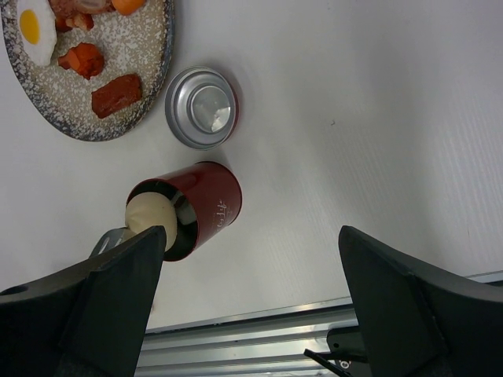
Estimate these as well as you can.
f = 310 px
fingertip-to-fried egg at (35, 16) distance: 16.5 inches
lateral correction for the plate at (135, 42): left
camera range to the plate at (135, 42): 14.1 inches
